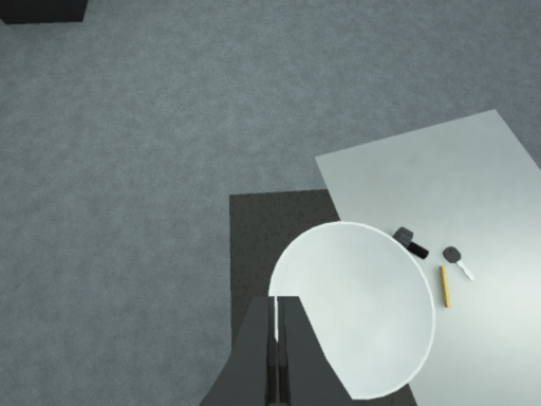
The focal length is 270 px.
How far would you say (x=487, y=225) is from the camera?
42.0 centimetres

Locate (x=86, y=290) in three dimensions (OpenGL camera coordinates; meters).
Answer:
(-0.719, -0.340, -1.061)

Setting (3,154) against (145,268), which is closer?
(145,268)

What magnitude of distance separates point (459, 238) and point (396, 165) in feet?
0.476

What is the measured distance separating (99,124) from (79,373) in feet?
3.525

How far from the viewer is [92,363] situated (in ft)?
3.189

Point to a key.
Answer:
(455, 258)

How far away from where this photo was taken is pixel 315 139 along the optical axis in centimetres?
132.2

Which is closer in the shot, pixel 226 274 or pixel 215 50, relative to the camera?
pixel 226 274

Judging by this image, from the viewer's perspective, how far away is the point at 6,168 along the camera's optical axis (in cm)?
125.0

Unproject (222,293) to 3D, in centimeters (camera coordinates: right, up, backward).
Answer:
(-18.7, -35.2, -106.1)

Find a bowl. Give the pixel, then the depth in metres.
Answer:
[360,303], 0.374 metres

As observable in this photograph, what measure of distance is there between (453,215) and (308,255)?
0.245 metres

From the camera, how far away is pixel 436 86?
1.449m

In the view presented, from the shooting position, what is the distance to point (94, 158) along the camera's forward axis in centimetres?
127.3

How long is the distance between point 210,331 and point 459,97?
163.6 centimetres

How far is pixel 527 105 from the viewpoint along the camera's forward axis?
1408mm

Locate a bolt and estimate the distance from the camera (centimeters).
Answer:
(412,247), 38.2 centimeters

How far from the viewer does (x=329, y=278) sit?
0.385m

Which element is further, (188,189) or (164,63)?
(164,63)
